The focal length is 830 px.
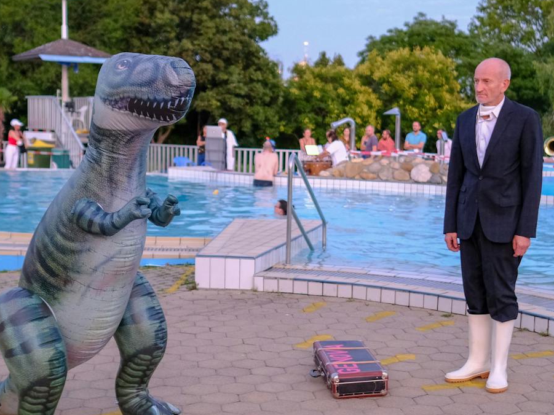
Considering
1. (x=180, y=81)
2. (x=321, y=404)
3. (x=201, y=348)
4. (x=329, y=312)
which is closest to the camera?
(x=180, y=81)

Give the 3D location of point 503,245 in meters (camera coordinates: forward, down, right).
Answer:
(4.65, 0.22, 1.29)

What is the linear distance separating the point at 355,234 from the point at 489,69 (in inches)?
308

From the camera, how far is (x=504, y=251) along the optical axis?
183 inches

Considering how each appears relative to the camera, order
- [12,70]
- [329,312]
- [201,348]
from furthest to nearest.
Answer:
[12,70], [329,312], [201,348]

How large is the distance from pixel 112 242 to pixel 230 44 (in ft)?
103

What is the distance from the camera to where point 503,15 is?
175 feet

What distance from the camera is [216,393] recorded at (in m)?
4.71

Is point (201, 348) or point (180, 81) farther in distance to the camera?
point (201, 348)

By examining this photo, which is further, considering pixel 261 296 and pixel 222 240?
pixel 222 240

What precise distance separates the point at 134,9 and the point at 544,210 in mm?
23257

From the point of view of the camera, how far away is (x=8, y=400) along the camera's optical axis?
164 inches

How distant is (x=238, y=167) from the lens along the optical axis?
26.4m

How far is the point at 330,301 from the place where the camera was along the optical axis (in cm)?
713

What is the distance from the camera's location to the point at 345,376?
14.9 feet

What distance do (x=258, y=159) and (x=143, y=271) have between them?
439 inches

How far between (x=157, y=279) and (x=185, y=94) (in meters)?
5.06

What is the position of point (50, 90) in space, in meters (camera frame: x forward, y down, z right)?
(33.02, -4.59, -8.89)

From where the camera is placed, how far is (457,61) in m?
46.0

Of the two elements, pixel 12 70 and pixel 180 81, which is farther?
pixel 12 70

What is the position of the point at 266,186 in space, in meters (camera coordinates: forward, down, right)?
(19.58, -0.50, -0.24)

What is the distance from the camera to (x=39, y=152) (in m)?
25.8

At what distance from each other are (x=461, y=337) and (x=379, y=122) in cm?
3429
